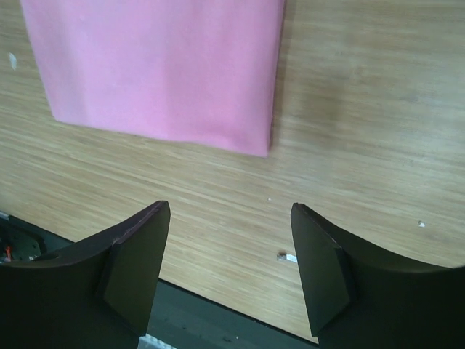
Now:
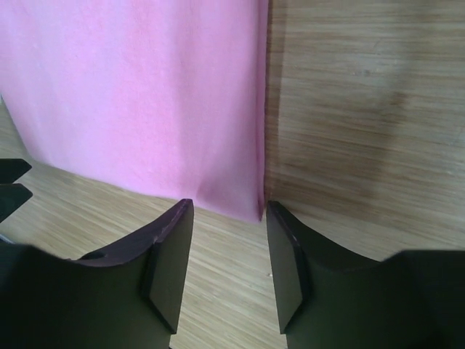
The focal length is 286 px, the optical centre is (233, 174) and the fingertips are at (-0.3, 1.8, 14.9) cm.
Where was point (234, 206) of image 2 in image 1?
[249, 145]
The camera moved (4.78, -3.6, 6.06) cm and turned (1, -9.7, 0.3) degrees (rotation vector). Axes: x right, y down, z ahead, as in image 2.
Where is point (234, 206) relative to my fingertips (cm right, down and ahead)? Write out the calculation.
Same point in image 1: (249, 145)
Lens distortion: small
Without the rotation = (249, 145) rotated by (-1, 9.7, -0.3) degrees = (298, 149)
Disparity in x = 298 − 234 = 64 px
Pixels from centre = 298 − 233 = 65 px
Depth = (focal length × move right − pixels from centre × move ahead) ÷ disparity = (286 × 4.78 − 65 × 6.06) ÷ 64 = (1367.08 − 393.9) ÷ 64 = 973.18 ÷ 64 = 15.2 cm
Right of the camera = (x − centre x) × depth ÷ focal length = (234 − 233) × 15.2 ÷ 286 = 0.1 cm
Down from the camera = (y − centre y) × depth ÷ focal length = (206 − 174) × 15.2 ÷ 286 = 1.7 cm
From the fingertips = (right, down, depth) − fingertips = (0.1, 1.7, 15.2) − (-0.3, 1.8, 14.9) = (0.4, -0.1, 0.3) cm
Between the fingers? yes
